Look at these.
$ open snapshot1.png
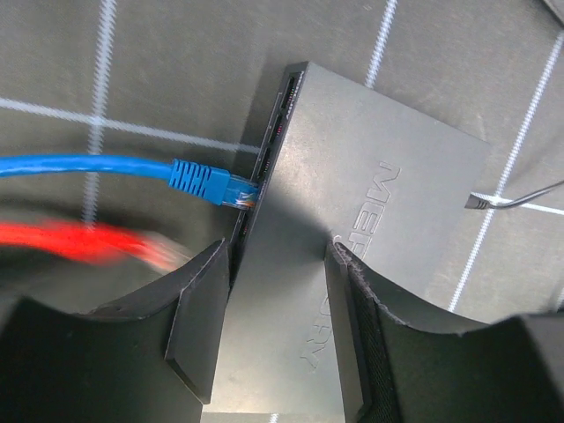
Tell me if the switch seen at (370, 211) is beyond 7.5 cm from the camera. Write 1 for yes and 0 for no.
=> 1
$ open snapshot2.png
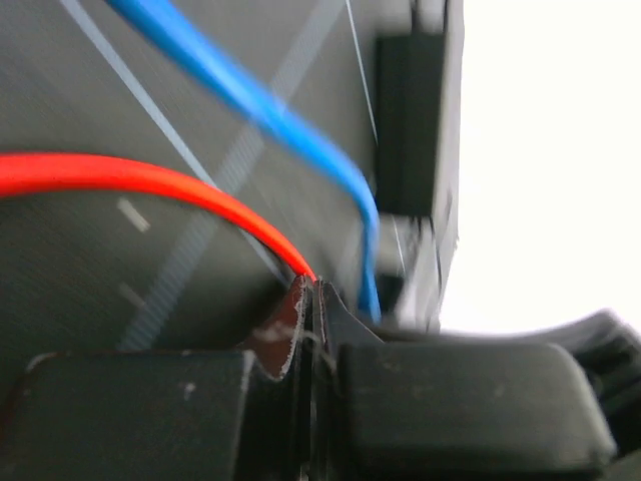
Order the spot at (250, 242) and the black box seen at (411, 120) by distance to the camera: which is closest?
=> The spot at (250, 242)
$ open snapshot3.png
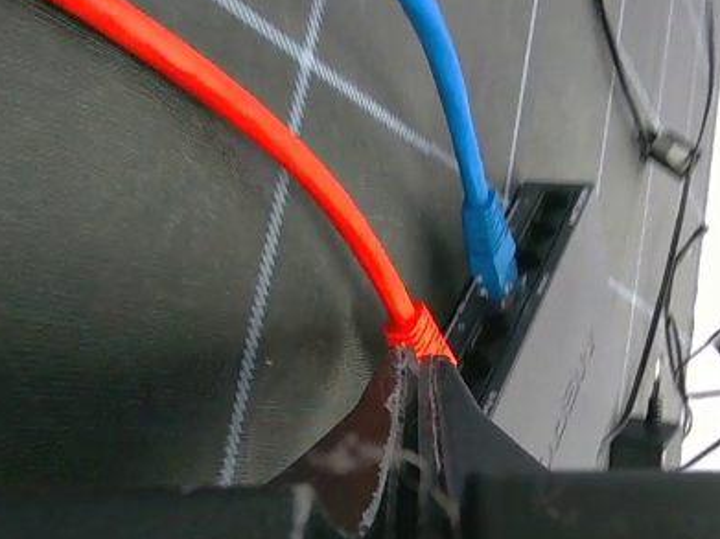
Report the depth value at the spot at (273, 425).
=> 14.8 cm
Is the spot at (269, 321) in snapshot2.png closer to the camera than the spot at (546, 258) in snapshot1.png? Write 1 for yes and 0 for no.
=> 1
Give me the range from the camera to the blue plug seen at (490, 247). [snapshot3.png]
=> 19.1 cm
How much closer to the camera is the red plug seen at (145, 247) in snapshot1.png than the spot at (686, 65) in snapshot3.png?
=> 33.8 cm
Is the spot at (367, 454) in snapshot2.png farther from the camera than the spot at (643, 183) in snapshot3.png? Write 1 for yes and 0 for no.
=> 0
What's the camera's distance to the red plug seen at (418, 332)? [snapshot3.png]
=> 16.7 cm
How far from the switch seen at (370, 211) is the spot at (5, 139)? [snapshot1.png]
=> 14.4 cm
